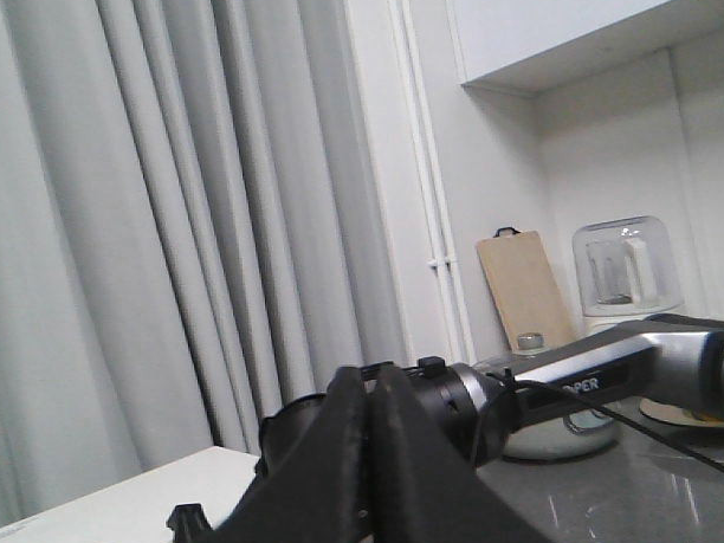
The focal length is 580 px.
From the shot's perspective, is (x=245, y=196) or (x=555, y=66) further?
(x=555, y=66)

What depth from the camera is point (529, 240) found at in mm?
1221

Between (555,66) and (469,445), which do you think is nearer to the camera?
(469,445)

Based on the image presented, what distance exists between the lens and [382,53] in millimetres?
1007

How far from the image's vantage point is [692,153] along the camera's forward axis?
45.94 inches

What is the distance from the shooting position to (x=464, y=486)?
7.0 centimetres

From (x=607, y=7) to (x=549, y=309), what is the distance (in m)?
0.582

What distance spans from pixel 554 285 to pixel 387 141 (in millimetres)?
514

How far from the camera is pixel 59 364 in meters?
0.606

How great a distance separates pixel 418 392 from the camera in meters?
0.321

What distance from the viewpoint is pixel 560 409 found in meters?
0.358

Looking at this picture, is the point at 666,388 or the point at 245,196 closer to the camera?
the point at 666,388

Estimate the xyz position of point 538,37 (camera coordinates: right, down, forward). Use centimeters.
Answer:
(32.8, -43.4, 105.7)

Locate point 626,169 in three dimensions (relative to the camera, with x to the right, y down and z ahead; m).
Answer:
(0.577, -0.222, 1.257)

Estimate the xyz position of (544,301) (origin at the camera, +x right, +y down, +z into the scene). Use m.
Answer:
(0.379, 0.061, 1.206)

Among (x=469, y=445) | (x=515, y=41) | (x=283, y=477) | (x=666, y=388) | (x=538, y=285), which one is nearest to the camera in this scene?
(x=283, y=477)

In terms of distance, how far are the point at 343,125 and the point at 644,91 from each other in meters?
0.697

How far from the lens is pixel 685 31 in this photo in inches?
42.01

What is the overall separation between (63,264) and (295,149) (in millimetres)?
370

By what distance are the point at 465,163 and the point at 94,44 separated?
686 mm

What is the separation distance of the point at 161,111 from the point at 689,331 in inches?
25.39

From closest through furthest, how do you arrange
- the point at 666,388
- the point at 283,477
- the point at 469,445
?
the point at 283,477 < the point at 469,445 < the point at 666,388

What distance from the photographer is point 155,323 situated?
2.245 feet
